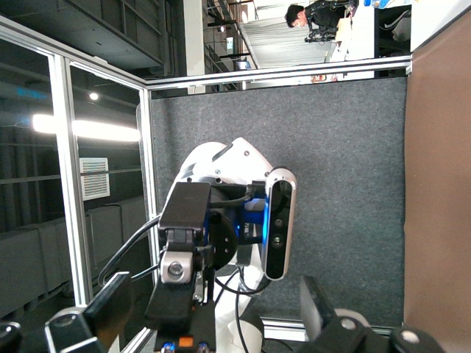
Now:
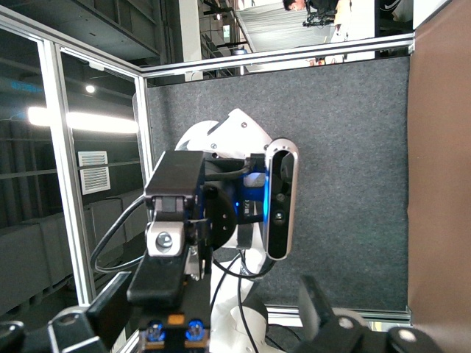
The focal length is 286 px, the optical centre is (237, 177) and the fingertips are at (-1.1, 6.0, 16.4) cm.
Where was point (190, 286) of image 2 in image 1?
[197, 310]
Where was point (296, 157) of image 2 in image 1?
[293, 185]
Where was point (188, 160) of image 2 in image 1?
[197, 193]
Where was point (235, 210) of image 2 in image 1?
[236, 233]
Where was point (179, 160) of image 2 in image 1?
[188, 193]
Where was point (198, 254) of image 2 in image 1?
[202, 276]
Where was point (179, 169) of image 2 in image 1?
[189, 202]
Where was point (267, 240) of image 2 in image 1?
[265, 261]
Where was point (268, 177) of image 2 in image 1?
[268, 204]
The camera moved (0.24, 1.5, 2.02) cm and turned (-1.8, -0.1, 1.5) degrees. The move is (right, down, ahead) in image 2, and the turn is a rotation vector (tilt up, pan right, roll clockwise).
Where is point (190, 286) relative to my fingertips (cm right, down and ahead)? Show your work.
Same point in image 1: (197, 310)
Lens distortion: small
Without the rotation = (197, 310) rotated by (1.8, 0.1, -1.5) degrees = (201, 300)
Shift in y = 300 - 286 = 14 px
Pixels from centre = 300 - 177 = 123 px
Depth = (focal length * move down - pixels from centre * move ahead) / shift = (286 * 1.5 - 123 * 2.02) / 14 = (429 - 248.46) / 14 = 180.54 / 14 = 12.9 cm
Right of the camera = (x - centre x) * depth / focal length = (190 - 237) * 12.9 / 286 = -2.1 cm
Down from the camera = (y - centre y) * depth / focal length = (286 - 177) * 12.9 / 286 = 4.9 cm
From the fingertips = (right, down, depth) - fingertips = (-2.1, 4.9, 12.9) - (-1.1, 6.0, 16.4) = (-1.0, -1.1, -3.5) cm
Is that point where the fingertips would close? maybe
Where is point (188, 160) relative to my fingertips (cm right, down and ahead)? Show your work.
Same point in image 1: (197, 193)
Lens distortion: small
Without the rotation = (197, 193) rotated by (1.8, 0.1, -1.5) degrees = (198, 185)
Shift in y = 185 - 160 = 25 px
Pixels from centre = 185 - 177 = 8 px
Depth = (focal length * move down - pixels from centre * move ahead) / shift = (286 * 1.5 - 8 * 2.02) / 25 = (429 - 16.16) / 25 = 412.84 / 25 = 16.5 cm
Right of the camera = (x - centre x) * depth / focal length = (188 - 237) * 16.5 / 286 = -2.8 cm
Down from the camera = (y - centre y) * depth / focal length = (160 - 177) * 16.5 / 286 = -1.0 cm
From the fingertips = (right, down, depth) - fingertips = (-2.8, -1.0, 16.5) - (-1.1, 6.0, 16.4) = (-1.7, -7.0, 0.1) cm
Is that point where the fingertips would close? no
